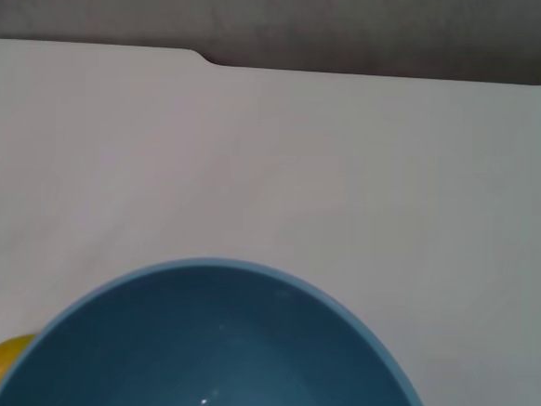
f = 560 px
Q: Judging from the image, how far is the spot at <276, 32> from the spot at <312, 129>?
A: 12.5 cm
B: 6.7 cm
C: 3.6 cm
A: A
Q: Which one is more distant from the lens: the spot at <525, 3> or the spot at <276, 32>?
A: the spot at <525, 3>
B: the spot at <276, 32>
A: B
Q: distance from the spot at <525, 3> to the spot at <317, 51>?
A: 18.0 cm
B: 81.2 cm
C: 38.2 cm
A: A
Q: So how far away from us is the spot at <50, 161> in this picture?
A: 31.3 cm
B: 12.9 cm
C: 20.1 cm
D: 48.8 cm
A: D
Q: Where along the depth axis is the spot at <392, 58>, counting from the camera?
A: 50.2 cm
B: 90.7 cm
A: A
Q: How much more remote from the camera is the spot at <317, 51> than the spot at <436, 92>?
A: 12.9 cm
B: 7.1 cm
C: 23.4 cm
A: B
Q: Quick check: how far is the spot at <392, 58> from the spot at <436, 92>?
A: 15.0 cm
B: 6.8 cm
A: B
